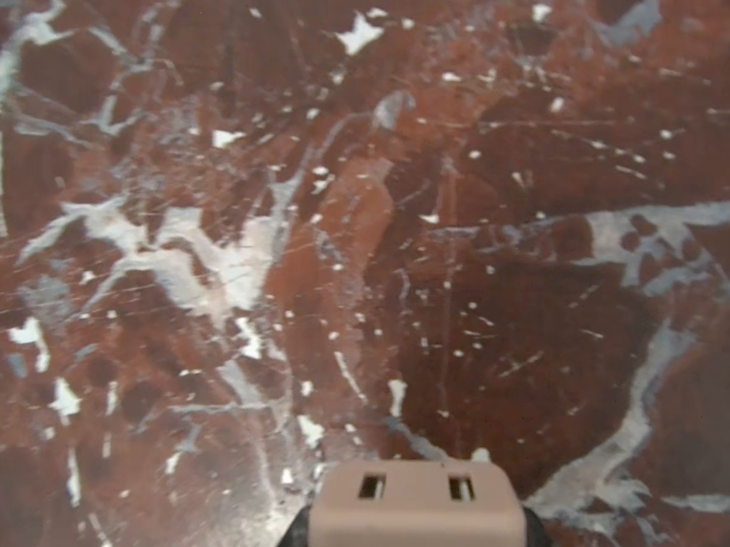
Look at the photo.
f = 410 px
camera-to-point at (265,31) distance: 13.3 centimeters
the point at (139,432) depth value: 13.9 centimeters
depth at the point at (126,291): 14.1 centimeters
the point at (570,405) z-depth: 11.0 centimeters
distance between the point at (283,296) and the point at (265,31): 7.6 centimeters
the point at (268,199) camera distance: 13.1 centimeters
